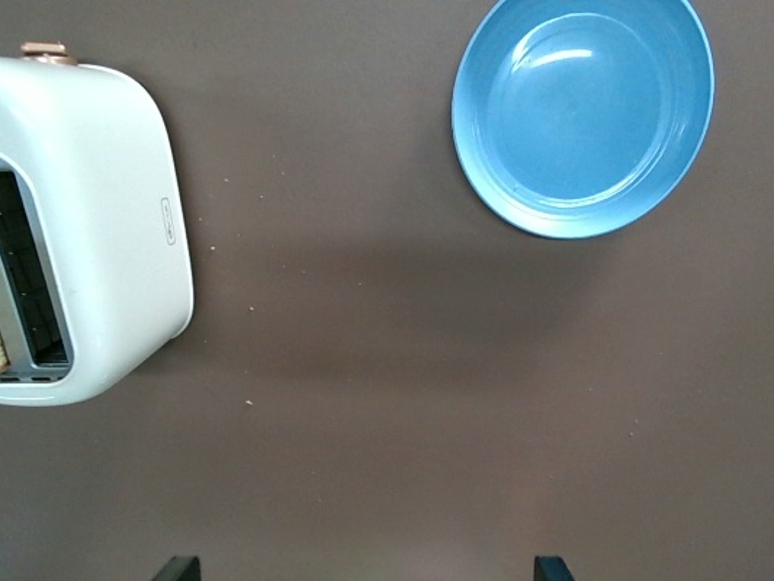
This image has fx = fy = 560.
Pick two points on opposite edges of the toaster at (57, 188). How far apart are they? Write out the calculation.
Actual size ≈ 26.0 cm
Edges: (36, 44), (89, 396)
Size in pixels = √((89 - 36)² + (396 - 44)²) = 356 px
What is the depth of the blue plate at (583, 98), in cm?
43.1
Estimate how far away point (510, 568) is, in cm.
64.7
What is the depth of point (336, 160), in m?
0.477
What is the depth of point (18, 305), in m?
0.372
